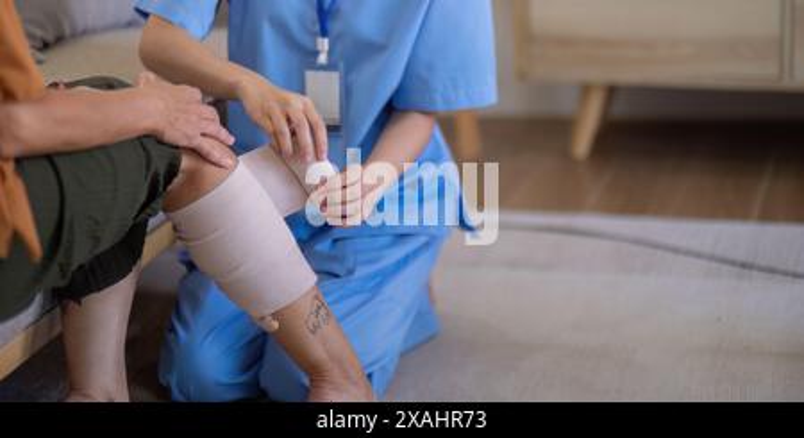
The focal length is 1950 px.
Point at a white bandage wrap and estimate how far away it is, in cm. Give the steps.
Pixel: (245, 244)
Opposite edges: (211, 192), (286, 304)
Span in the image = √((286 − 211)² + (304 − 192)²) = 135 px
True span ≈ 21.0 cm
Distance from the camera = focal length × true span ÷ span in the image = 1950 × 21.0 ÷ 135 = 303.3 cm
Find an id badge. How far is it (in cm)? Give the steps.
Pixel: (327, 93)
Opposite edges: (317, 65), (338, 133)
Span in the image = √((338 − 317)² + (133 − 65)²) = 71 px
True span ≈ 12.0 cm
Distance from the camera = focal length × true span ÷ span in the image = 1950 × 12.0 ÷ 71 = 329.6 cm
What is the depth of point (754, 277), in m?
3.95
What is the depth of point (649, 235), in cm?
429.5
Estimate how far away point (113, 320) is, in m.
3.14
